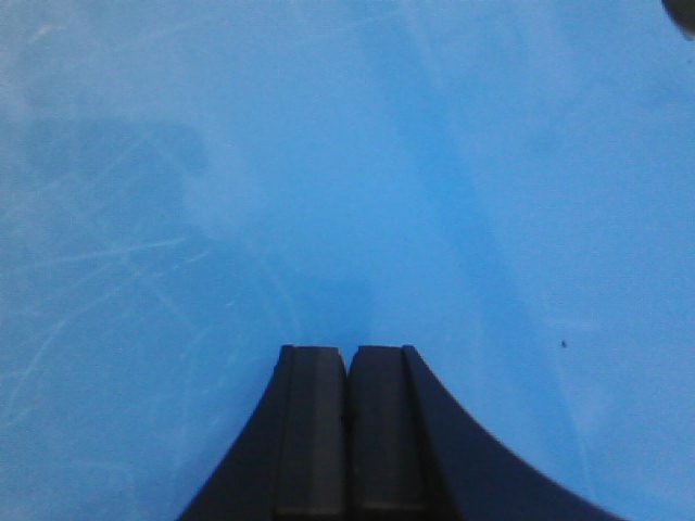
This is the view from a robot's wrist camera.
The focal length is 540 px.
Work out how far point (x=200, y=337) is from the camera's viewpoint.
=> about 127 mm
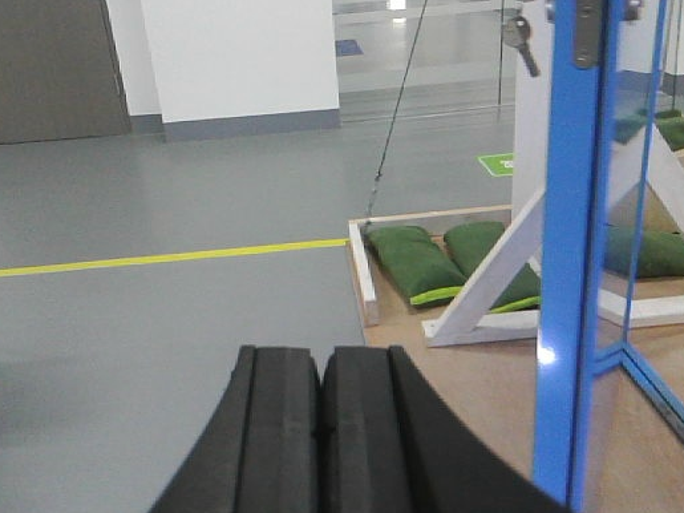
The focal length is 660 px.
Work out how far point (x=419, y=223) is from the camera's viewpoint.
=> about 2249 mm
